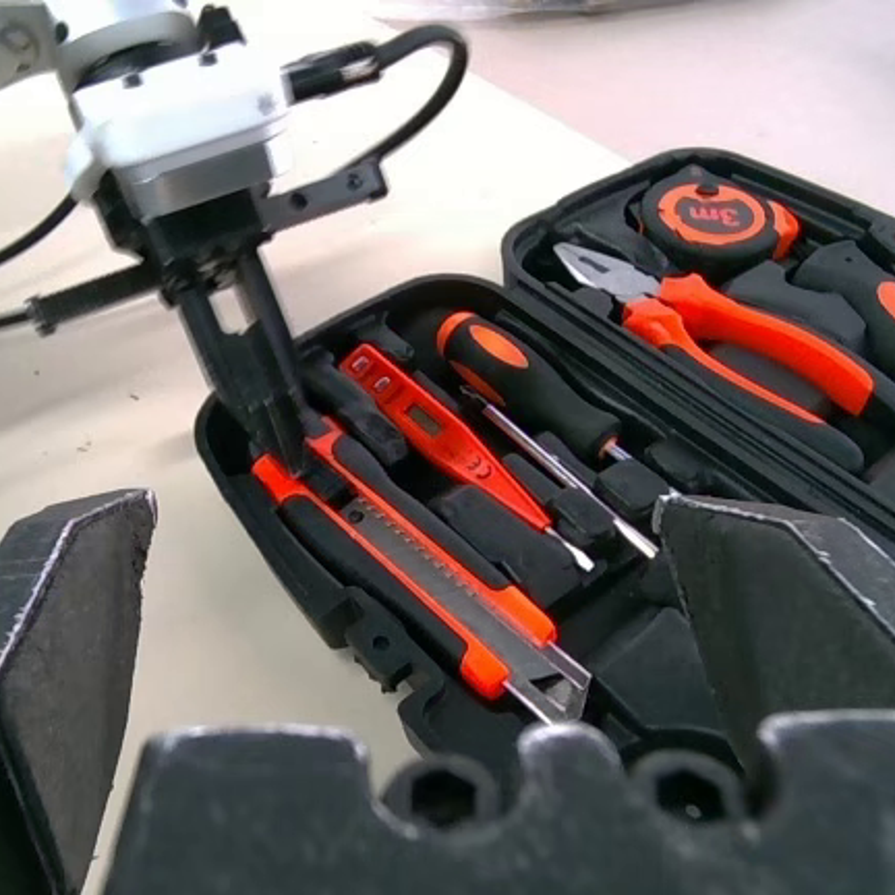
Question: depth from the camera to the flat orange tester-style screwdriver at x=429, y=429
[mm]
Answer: 292 millimeters

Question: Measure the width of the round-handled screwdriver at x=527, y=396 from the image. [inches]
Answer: 0.9 inches

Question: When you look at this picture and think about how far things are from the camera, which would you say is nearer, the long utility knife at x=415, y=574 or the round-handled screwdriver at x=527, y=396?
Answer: The long utility knife

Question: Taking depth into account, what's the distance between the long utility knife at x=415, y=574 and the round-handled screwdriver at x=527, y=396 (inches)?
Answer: 3.4 inches

